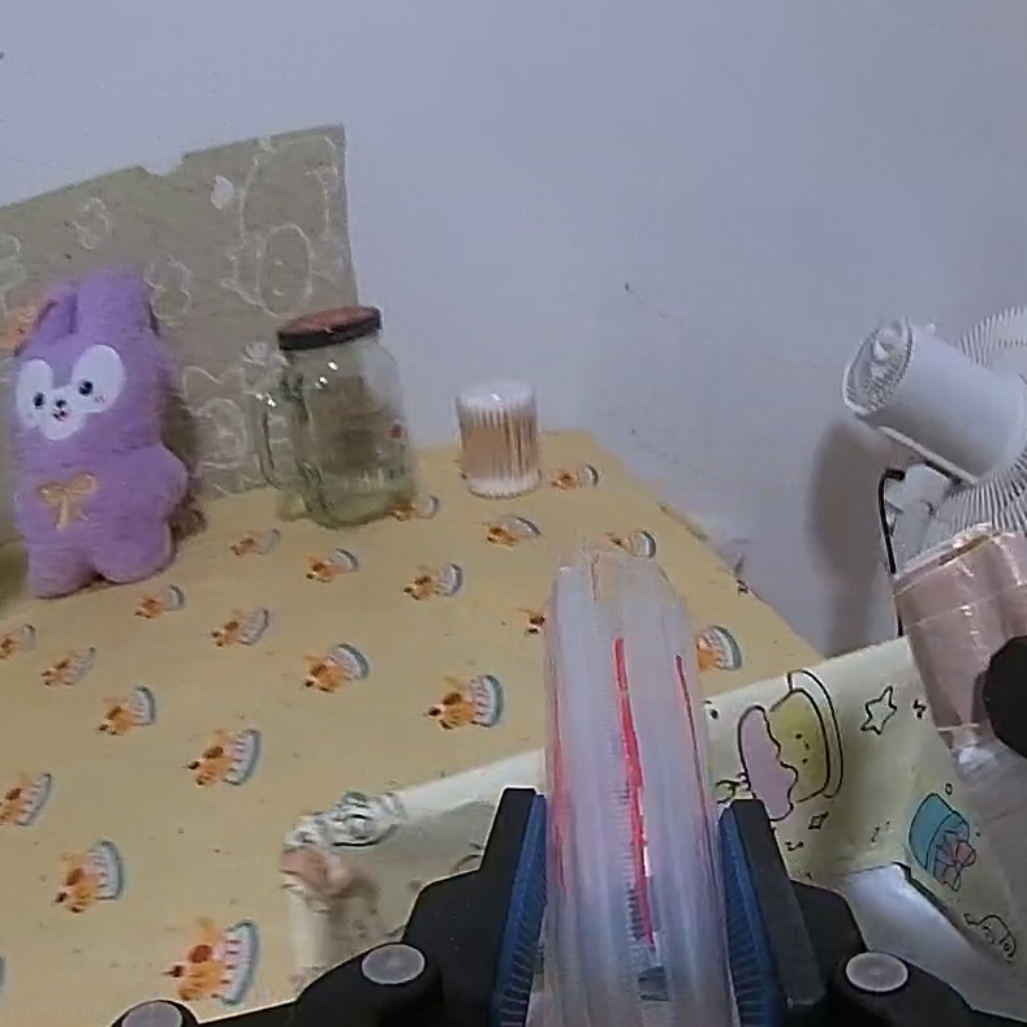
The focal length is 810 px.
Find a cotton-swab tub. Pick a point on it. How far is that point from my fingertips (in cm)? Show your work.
Where the fingertips would meet: at (623, 819), depth: about 13.1 cm
Cotton-swab tub: at (500, 441), depth: about 54.5 cm
Forward = object depth - fingertip depth = 54.5 - 13.1 = 41.4 cm
Right of the fingertips: about -8.6 cm
Down from the fingertips: about -15.2 cm
Total distance = sqrt(forward^2 + right^2 + down^2) = sqrt(41.4^2 + (-8.6)^2 + (-15.2)^2) = 44.9 cm
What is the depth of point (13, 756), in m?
0.33
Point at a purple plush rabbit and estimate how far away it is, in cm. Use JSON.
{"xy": [89, 441], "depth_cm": 43.9}
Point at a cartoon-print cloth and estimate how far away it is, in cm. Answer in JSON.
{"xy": [879, 755], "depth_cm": 23.3}
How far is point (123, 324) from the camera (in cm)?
45.4
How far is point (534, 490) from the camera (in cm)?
56.8
